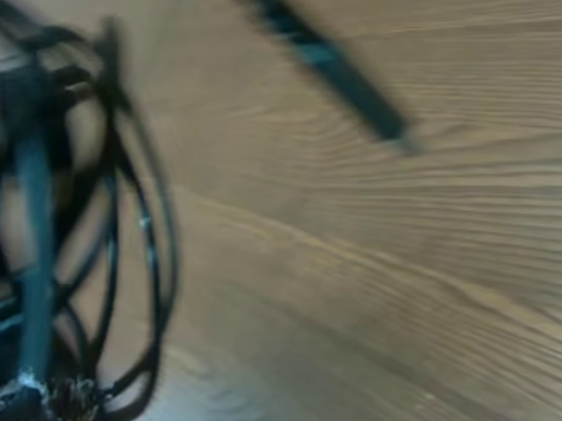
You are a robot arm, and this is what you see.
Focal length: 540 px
please estimate depth for point (x=504, y=194)
Reply in plain English.
Measured from the camera, point (x=504, y=194) is 376 millimetres away.

Need to know the nearer one: point (x=163, y=154) or point (x=424, y=381). Reply in plain English.
From the camera's viewpoint, the closer of point (x=163, y=154) and point (x=424, y=381) is point (x=424, y=381).

Could you estimate how far point (x=343, y=323) is from the camera? Reply in plain English.
The range from the camera to point (x=343, y=323) is 447 millimetres.

Range to point (x=561, y=336)? Reply in plain English.
The depth of point (x=561, y=336) is 314 millimetres.

Are the camera and point (x=445, y=157) separated by more than 290 millimetres?
yes

